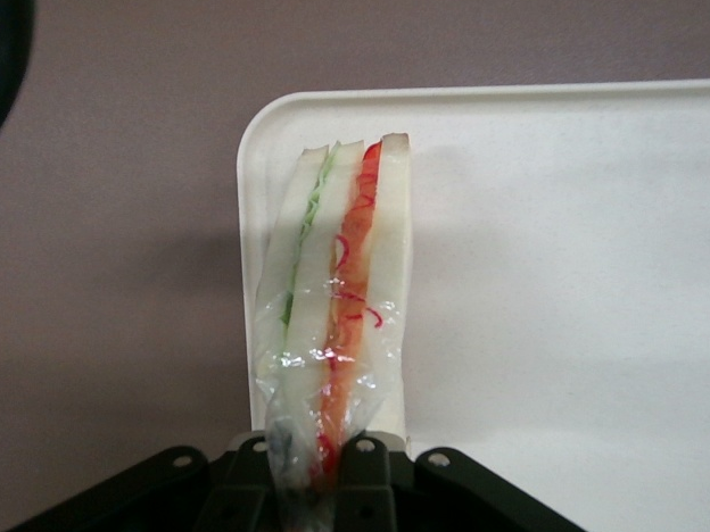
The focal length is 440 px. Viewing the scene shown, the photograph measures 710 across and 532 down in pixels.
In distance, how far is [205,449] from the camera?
10.00 inches

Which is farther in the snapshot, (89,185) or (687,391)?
(89,185)

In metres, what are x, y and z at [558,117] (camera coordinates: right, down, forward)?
(0.090, -0.066, 0.194)

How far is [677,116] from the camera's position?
0.188 meters

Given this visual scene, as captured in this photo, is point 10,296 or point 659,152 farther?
point 10,296

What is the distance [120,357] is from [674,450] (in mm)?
295

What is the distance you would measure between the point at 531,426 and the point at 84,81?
287mm

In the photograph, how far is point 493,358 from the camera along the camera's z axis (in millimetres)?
216

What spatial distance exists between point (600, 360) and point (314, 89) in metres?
0.189

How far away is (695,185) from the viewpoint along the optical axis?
0.627ft

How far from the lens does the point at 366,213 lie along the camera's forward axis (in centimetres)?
15.1

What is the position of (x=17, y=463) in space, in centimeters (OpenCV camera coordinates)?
(-21.1, 12.4, 27.6)

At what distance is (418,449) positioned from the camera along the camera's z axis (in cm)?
23.0

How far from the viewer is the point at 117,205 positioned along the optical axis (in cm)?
23.5

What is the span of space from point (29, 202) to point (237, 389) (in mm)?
154

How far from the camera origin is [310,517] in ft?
0.363

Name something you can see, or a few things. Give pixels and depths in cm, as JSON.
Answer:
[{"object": "tray", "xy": [538, 276], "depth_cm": 20.7}, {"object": "sandwich", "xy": [339, 276], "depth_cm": 13.6}]

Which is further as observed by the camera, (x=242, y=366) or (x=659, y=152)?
(x=242, y=366)
